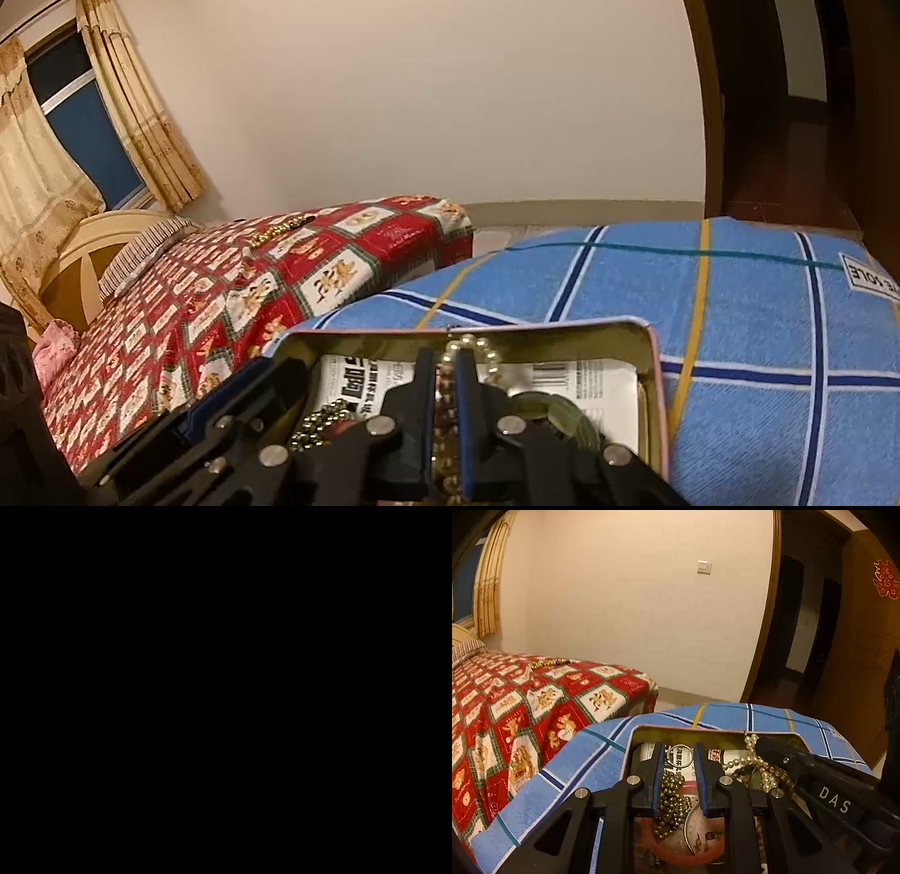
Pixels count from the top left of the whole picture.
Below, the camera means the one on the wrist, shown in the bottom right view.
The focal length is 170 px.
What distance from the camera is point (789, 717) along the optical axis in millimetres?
264

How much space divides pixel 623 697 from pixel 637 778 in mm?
248

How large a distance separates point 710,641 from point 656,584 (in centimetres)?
55.0

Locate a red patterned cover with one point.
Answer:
[522, 706]

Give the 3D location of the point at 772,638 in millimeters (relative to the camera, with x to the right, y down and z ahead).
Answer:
(1500, -1021, 2302)

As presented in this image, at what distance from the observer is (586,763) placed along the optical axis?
5.90 inches

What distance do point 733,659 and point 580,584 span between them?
1375 millimetres

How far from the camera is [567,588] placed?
1017 mm

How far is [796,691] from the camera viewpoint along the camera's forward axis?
2.20 m

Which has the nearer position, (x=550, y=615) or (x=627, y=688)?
(x=627, y=688)

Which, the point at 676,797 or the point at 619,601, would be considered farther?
the point at 619,601

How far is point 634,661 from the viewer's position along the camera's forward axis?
1287 mm

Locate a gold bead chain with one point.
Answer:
[672, 801]

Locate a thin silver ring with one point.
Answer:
[681,755]

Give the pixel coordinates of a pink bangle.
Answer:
(676, 856)

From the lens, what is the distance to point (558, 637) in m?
1.28

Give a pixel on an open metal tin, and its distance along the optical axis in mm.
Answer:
[690, 733], 167 mm

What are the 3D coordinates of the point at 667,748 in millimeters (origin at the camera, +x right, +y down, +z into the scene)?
(-11, 47, 176)

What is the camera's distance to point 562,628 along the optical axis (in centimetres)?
122.6

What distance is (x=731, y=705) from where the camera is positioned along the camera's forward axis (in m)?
0.29

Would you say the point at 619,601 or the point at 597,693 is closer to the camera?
the point at 597,693

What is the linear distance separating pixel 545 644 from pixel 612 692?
173.4cm

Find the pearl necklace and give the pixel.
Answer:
(763, 766)
